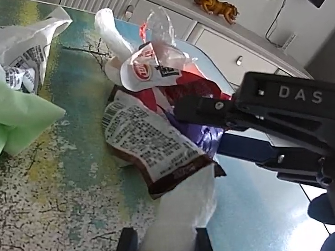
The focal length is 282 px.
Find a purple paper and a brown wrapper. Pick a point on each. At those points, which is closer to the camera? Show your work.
Purple paper: pixel (208, 135), depth ≈ 19.6 cm
Brown wrapper: pixel (155, 147), depth ≈ 17.2 cm
Comparison: 17.2 < 19.6
Closer: brown wrapper
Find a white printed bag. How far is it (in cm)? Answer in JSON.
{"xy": [13, 55], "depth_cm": 16.2}
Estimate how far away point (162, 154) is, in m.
0.17
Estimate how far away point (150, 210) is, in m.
0.18
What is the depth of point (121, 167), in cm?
19.1
